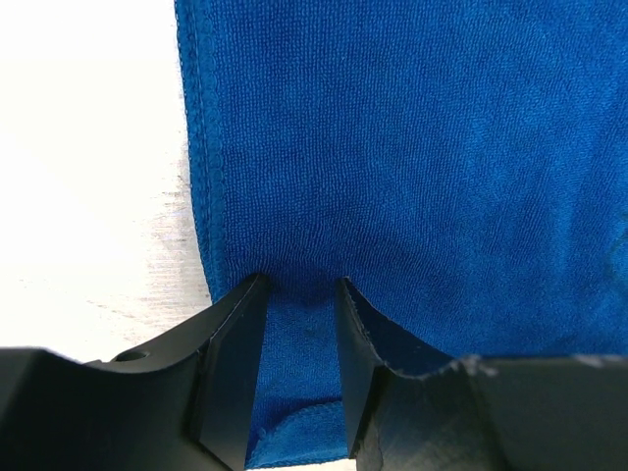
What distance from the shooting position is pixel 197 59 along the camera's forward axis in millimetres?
111

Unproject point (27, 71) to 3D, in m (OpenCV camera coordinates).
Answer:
(-0.079, -0.047, 0.106)

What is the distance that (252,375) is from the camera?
0.397ft

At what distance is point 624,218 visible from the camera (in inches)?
6.34

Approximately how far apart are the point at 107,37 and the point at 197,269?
7.9 centimetres

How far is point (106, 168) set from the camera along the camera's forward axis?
0.122 metres

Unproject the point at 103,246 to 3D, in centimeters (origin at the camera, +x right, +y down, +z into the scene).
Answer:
(-7.3, 0.2, 13.5)

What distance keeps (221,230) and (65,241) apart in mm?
53

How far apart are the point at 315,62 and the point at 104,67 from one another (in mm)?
61

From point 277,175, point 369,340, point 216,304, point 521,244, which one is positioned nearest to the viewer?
point 369,340

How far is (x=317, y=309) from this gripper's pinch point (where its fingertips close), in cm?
1.9

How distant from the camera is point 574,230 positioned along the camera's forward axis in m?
0.162

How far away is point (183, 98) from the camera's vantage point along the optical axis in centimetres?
11.6

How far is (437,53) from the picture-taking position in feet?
0.402

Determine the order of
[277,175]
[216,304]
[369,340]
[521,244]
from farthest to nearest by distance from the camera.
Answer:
[521,244] → [277,175] → [216,304] → [369,340]

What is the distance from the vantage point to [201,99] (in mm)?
116

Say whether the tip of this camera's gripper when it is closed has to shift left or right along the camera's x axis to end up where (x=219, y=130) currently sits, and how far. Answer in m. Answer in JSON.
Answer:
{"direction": "left", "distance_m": 0.024}

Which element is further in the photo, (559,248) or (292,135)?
(559,248)

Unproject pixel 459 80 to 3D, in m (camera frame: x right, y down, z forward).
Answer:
(0.049, -0.053, 0.128)

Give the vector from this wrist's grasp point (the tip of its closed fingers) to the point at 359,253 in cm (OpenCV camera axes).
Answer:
(2.4, -1.2, 0.3)

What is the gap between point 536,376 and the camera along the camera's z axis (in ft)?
0.104

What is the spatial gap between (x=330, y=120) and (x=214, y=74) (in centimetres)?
3.9

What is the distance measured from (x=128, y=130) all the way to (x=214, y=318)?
0.214ft

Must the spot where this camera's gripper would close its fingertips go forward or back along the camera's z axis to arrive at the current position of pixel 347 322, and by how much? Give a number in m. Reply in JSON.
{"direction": "back", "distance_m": 0.050}

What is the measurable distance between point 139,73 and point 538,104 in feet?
0.434

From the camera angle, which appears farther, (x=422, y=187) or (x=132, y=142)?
(x=422, y=187)

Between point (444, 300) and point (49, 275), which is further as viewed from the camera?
point (444, 300)
